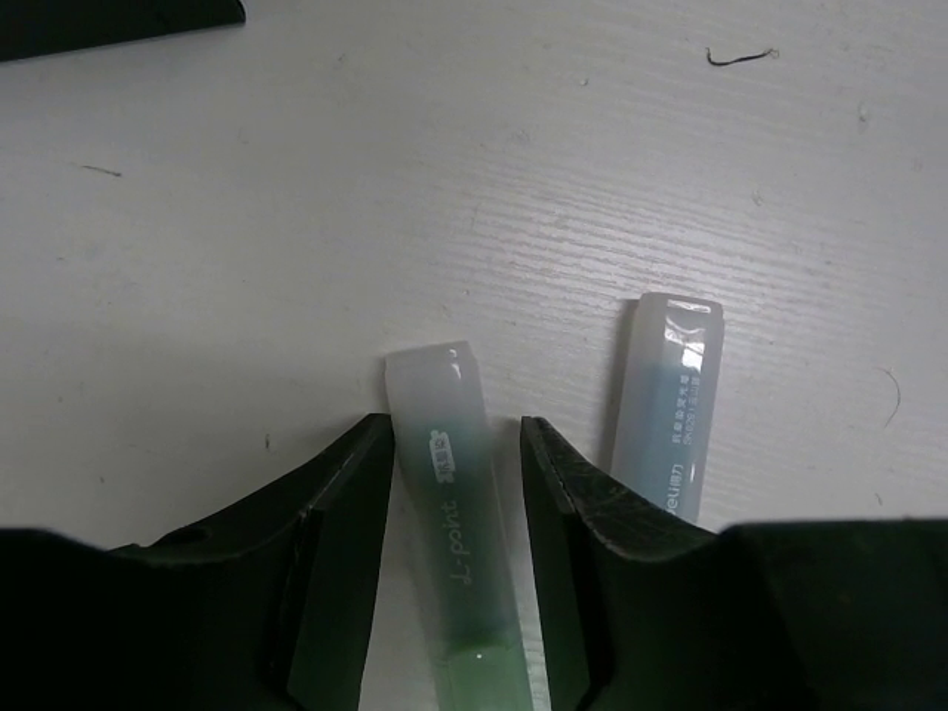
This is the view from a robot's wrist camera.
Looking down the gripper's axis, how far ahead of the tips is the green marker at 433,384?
Roughly 0.5 cm ahead of the tips.

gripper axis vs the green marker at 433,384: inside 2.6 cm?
yes

